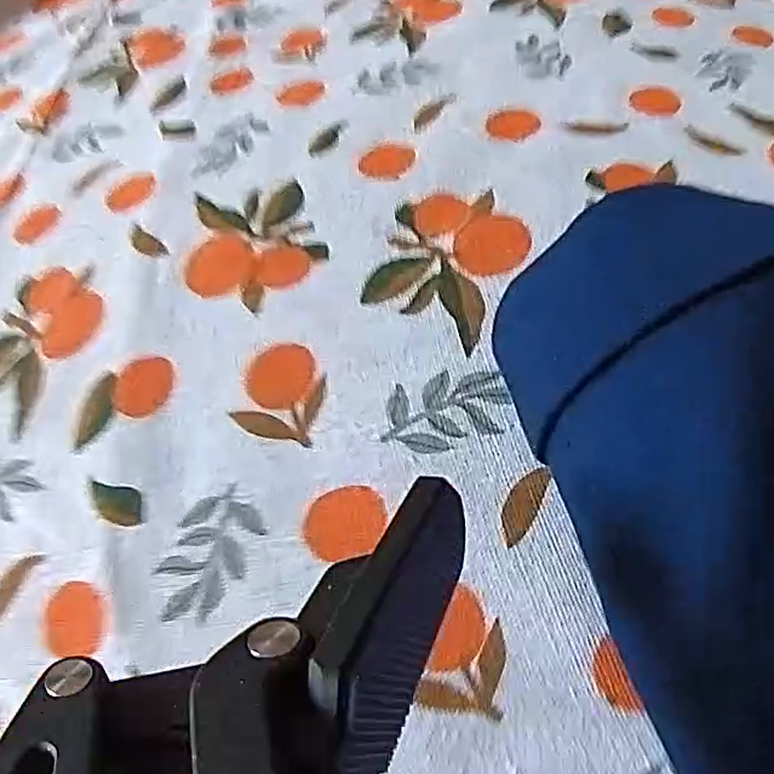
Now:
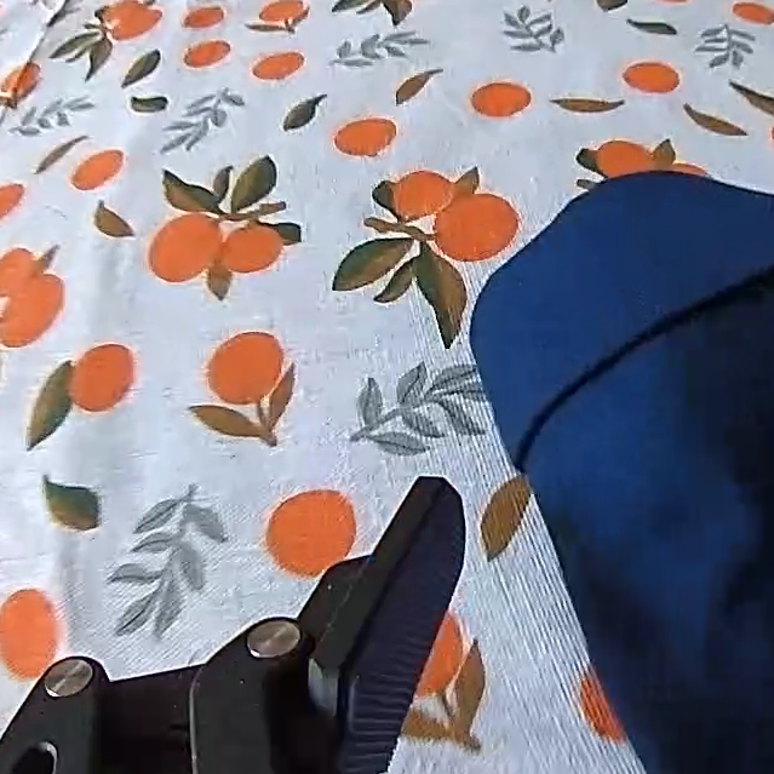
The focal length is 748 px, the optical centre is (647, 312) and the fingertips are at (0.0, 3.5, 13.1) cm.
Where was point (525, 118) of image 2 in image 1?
[535, 142]
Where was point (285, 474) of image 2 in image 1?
[320, 472]
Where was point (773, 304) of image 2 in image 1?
[767, 306]
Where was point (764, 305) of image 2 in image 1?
[759, 307]
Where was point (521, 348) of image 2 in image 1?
[534, 350]
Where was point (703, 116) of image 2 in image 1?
[703, 138]
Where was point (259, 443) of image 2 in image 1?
[295, 445]
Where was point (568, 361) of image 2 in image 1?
[576, 361]
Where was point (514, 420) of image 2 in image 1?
[533, 417]
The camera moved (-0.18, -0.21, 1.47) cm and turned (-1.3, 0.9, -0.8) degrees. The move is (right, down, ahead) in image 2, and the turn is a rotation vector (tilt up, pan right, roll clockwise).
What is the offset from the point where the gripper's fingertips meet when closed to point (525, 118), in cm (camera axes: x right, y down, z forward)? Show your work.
Match in image 1: (535, 142)
Lens distortion: small
With the camera's turn undone = (535, 142) rotated by (1.3, -0.9, 0.8) degrees = (525, 122)
Disparity in y = 122 - 118 = 4 px, too small to triangulate
Depth by eye ~ 22.7 cm
Right of the camera ~ -3.8 cm
Down from the camera ~ -6.1 cm
Offset = (right, down, depth) - fingertips = (-3.8, -6.1, 22.7) - (0.0, 3.5, 13.1) = (-3.8, -9.6, 9.6) cm
Would the fingertips close on that exact spot? no
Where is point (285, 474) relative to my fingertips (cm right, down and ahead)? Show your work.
Match in image 1: (320, 472)
Lens distortion: too large to triangulate
Depth by eye ~ 13.9 cm
Right of the camera ~ -7.5 cm
Down from the camera ~ 3.4 cm
Offset = (right, down, depth) - fingertips = (-7.5, 3.4, 13.9) - (0.0, 3.5, 13.1) = (-7.5, -0.1, 0.8) cm
Would the fingertips close on that exact spot? no
